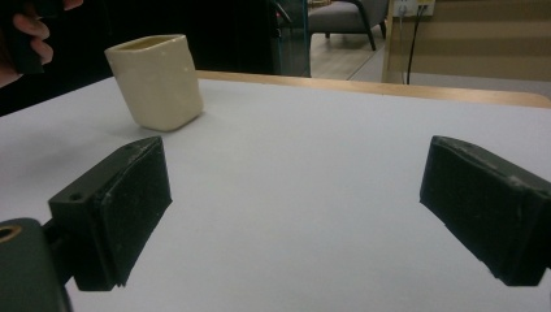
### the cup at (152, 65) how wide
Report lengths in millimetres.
approximately 97 millimetres

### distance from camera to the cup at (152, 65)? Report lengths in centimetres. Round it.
approximately 33 centimetres

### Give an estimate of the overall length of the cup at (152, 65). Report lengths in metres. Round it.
approximately 0.14 metres

